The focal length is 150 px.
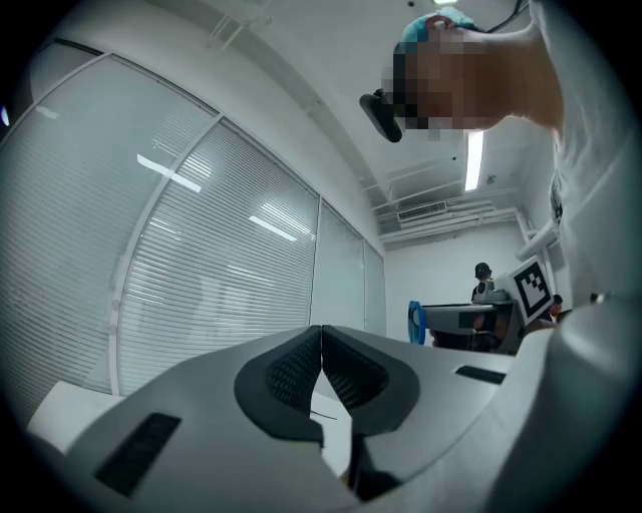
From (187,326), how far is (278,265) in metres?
0.602

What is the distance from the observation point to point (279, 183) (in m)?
1.049

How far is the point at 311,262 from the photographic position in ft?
3.963

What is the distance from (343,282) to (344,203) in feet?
3.209

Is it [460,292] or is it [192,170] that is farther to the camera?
[460,292]

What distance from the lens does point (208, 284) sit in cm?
60.2

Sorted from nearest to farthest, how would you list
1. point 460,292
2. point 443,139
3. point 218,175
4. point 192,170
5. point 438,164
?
point 192,170 < point 218,175 < point 443,139 < point 438,164 < point 460,292

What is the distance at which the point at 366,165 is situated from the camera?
7.314ft

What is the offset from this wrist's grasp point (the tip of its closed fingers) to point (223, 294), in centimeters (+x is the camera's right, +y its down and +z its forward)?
(-48.9, 13.5, 54.2)

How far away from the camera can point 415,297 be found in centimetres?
250.9

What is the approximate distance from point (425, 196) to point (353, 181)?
150.2 centimetres

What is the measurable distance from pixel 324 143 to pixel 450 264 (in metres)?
2.985

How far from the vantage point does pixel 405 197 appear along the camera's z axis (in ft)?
8.129

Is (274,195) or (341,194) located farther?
(341,194)

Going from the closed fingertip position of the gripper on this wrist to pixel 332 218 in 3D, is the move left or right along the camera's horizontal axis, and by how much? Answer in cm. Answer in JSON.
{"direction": "right", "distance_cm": 10.6}

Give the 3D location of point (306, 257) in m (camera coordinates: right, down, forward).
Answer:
(-0.120, 0.011, 1.175)

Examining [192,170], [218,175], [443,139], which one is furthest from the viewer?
[443,139]

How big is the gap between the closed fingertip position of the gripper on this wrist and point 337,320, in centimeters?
135.2

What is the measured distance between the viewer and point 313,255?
1.243 m

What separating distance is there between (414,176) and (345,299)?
92.27 inches

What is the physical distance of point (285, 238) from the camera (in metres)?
1.030

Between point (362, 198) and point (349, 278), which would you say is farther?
point (362, 198)

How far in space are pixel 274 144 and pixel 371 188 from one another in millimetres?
2078

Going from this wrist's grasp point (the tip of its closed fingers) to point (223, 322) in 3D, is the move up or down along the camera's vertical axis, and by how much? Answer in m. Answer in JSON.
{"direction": "down", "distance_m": 0.272}

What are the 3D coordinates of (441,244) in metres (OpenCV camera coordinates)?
(2.400, -0.212, 2.562)

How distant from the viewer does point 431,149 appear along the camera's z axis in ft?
5.523

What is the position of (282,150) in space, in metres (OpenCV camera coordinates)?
(-0.324, -0.866, 1.081)
